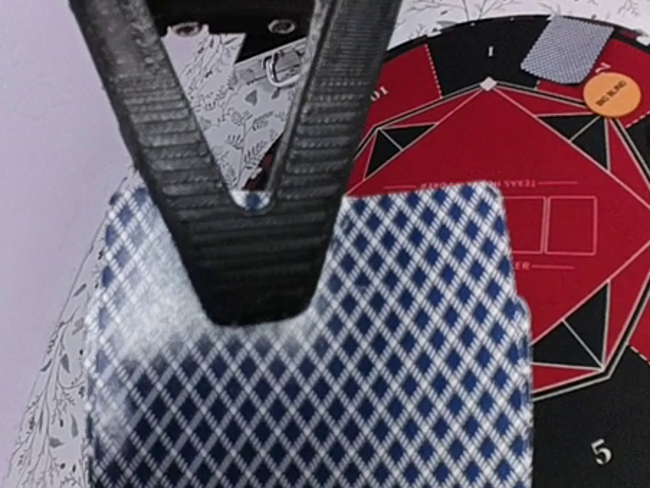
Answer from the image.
Of the point at (76, 357) and the point at (475, 176), the camera is closer to the point at (475, 176).
Of the point at (249, 107) and the point at (288, 484), the camera is closer to the point at (288, 484).
Of the point at (144, 157) and the point at (590, 395), the camera is closer to the point at (144, 157).
Seen from the camera, the point at (617, 6) lies at a depth of 380 mm.
Taking depth into account, the point at (590, 395) and the point at (617, 6) are 364 mm apart.
distance from the point at (288, 484) to the point at (76, 357) is roughly 542 mm
